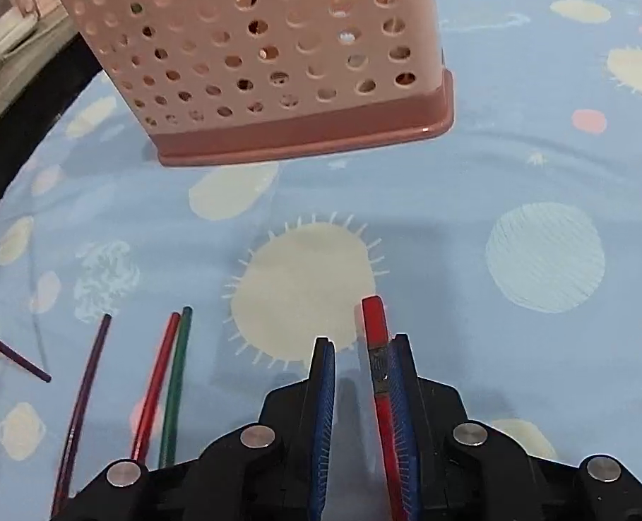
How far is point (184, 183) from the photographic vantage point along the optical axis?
0.246 meters

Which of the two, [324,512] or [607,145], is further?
[607,145]

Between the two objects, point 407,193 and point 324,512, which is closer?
point 324,512

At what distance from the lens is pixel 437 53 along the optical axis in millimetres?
179

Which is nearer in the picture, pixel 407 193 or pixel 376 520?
pixel 376 520

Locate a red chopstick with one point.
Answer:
(393, 441)

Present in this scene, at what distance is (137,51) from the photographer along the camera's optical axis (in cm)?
19.4

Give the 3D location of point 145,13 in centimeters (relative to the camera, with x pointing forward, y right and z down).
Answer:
(17.1, -8.6, -11.4)

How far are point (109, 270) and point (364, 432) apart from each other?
0.168m

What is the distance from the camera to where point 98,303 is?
215mm

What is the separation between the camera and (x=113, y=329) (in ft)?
0.659

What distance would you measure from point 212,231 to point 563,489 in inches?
7.48

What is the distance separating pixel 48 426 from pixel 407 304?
0.187 meters

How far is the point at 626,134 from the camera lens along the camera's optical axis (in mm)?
169

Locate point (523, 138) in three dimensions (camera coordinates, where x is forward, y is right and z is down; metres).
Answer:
(0.187, 0.096, -0.058)

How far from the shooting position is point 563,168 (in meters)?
0.170

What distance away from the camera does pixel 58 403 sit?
187mm

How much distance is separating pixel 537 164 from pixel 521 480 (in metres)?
0.153
